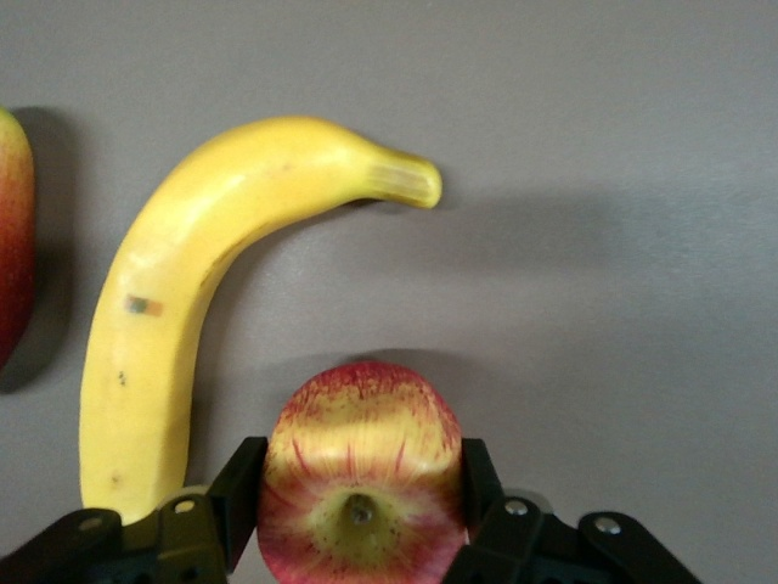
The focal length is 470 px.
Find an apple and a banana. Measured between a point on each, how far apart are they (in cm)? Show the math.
Apple: at (360, 492), depth ≈ 13.6 cm
Banana: at (271, 173), depth ≈ 15.5 cm
Gap across the image ≈ 10.2 cm
Depth gap = 15.5 - 13.6 = 1.9 cm
Total distance = sqrt(gap across the image^2 + depth gap^2) = sqrt(10.2^2 + 1.9^2) = 10.4 cm
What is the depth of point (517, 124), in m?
0.182
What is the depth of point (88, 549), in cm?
9.6
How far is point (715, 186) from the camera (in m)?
0.182
